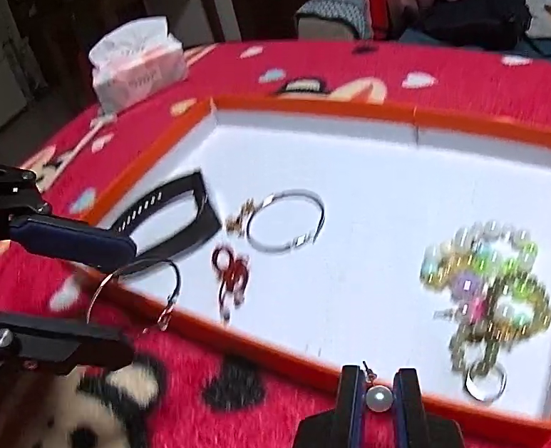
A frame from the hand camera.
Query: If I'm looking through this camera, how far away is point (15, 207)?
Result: 17.5cm
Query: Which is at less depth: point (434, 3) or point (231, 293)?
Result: point (231, 293)
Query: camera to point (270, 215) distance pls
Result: 27.9cm
